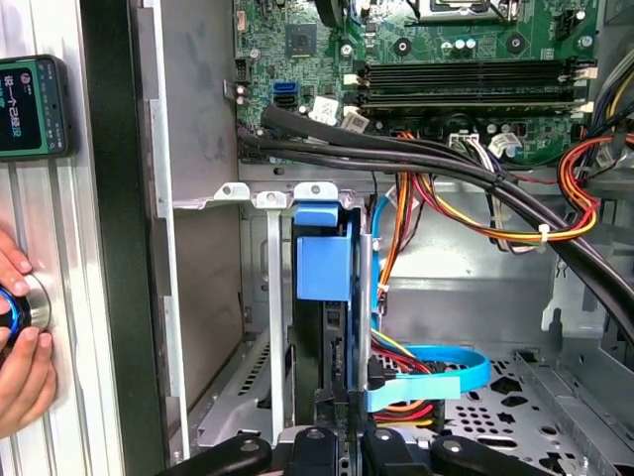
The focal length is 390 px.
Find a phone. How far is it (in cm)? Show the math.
Pixel: (34, 88)
Edge pixels: (28, 56), (36, 158)
Span in the image = √((36 − 28)² + (158 − 56)²) = 102 px
Real span ≈ 7.9 cm
Distance = focal length × real span ÷ span in the image = 390 × 7.9 ÷ 102 = 30.2 cm
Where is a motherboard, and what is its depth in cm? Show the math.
Pixel: (434, 69)
Edge pixels: (236, 82), (588, 82)
Span in the image = 588 − 236 = 352 px
Real span ≈ 23.5 cm
Distance = focal length × real span ÷ span in the image = 390 × 23.5 ÷ 352 = 26.0 cm
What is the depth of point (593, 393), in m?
0.251
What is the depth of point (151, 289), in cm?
15.3
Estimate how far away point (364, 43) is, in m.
0.272
